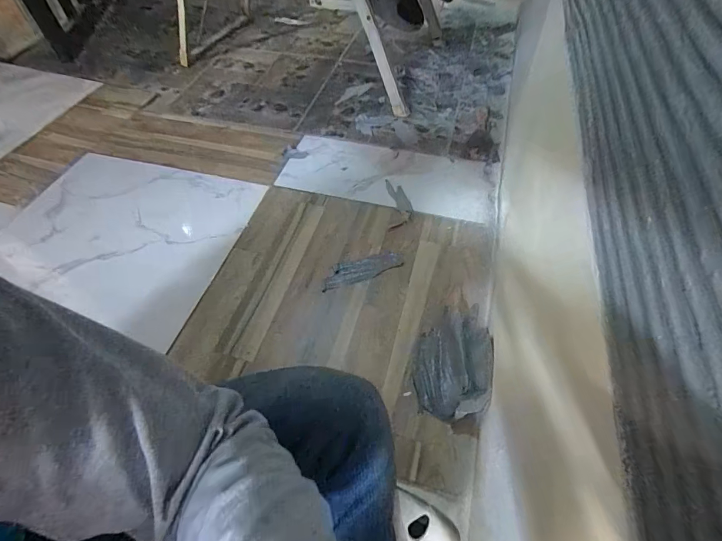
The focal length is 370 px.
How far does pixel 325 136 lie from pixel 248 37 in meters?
0.678

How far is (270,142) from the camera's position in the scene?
0.966 m

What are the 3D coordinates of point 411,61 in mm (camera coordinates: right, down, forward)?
(161, -666, 1194)

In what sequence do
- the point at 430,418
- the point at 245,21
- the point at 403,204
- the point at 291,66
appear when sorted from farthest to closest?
the point at 245,21
the point at 291,66
the point at 403,204
the point at 430,418

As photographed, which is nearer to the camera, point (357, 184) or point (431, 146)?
point (357, 184)

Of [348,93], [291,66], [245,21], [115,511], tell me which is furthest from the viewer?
[245,21]

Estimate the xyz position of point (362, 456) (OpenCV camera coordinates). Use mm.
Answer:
(1, 165, 331)

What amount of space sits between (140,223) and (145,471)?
0.708 metres

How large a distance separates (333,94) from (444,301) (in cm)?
73.8

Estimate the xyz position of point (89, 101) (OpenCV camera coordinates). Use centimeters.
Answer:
(-83.8, -52.2, 115.8)

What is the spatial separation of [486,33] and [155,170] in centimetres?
120.0

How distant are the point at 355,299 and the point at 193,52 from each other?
1.201 meters

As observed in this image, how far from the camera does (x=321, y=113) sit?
1.046 meters

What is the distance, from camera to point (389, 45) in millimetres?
1294

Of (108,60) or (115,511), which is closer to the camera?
(115,511)

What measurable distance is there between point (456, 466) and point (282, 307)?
14.53 inches

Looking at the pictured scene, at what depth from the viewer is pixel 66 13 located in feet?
3.931

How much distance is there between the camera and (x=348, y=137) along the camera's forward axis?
987mm

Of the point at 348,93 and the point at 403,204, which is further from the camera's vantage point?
the point at 348,93

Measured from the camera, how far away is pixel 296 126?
1.025 m

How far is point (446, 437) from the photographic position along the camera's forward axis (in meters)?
0.534

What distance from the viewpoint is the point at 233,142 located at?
38.27 inches

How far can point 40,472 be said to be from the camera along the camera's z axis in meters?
0.183
